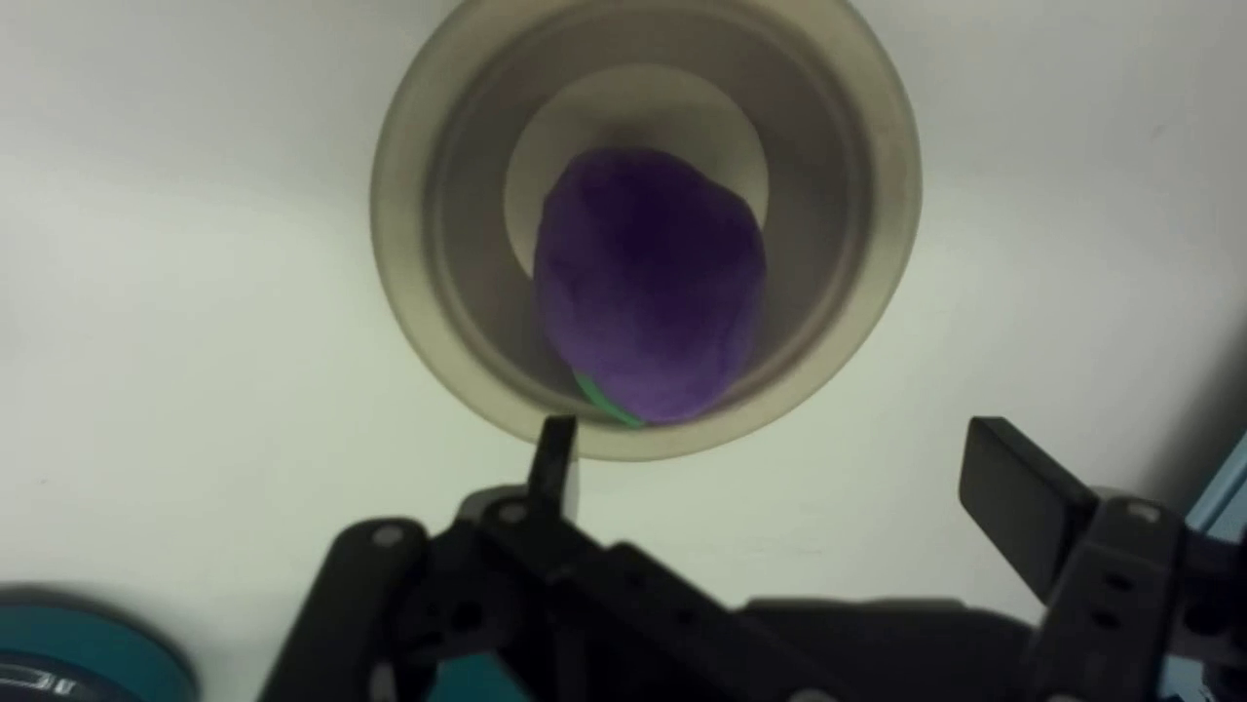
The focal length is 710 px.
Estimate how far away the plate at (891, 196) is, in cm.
20.7
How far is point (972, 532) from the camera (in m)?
0.338
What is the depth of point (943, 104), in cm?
23.9
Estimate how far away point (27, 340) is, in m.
0.240
